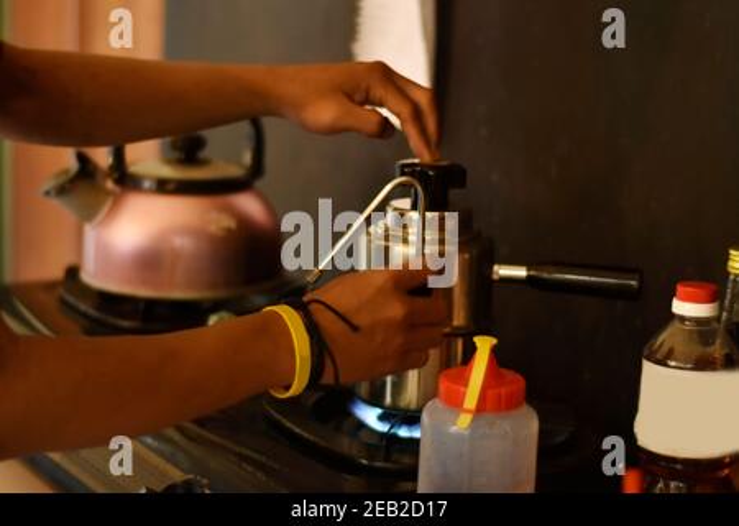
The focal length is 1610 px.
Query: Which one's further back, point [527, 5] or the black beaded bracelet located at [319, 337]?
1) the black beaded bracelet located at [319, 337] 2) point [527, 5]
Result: 2
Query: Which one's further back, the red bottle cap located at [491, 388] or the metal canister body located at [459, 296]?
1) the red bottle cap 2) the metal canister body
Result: 2
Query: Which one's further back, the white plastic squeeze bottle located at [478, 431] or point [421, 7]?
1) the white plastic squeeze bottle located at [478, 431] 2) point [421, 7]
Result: 2
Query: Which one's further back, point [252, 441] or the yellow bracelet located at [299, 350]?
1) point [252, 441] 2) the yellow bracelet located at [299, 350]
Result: 1
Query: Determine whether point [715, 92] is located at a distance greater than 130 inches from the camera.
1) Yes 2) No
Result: 2
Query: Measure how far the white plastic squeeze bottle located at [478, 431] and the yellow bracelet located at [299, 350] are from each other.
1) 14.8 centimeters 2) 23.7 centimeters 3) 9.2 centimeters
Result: 1
